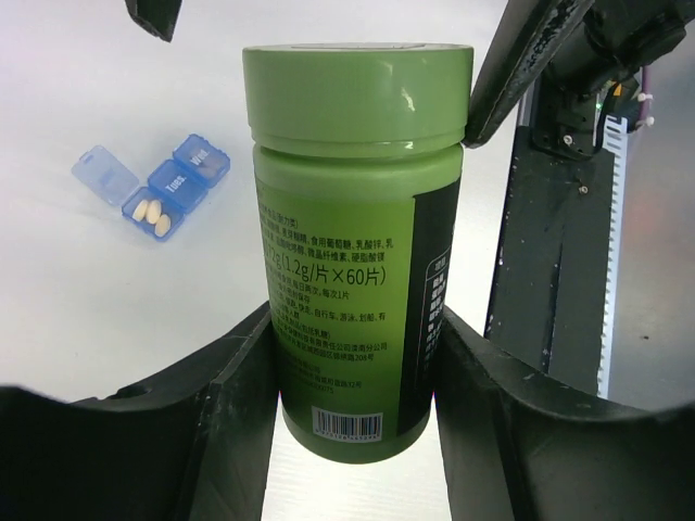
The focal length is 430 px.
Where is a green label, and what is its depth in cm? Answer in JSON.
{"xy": [337, 254], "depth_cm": 8.7}
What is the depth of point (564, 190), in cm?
42.7
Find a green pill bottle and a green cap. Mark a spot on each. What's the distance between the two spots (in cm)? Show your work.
Green pill bottle: at (358, 125), depth ≈ 7.5 cm
Green cap: at (343, 100), depth ≈ 7.3 cm
Difference in the image plane ≈ 0.5 cm
Depth difference = 7.5 - 7.3 = 0.2 cm
Distance = √(difference in the image plane² + depth difference²) = √(0.5² + 0.2²) = 0.5 cm
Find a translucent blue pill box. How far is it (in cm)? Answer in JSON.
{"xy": [158, 206], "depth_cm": 33.4}
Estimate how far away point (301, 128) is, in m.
0.077
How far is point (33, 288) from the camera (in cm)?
30.8
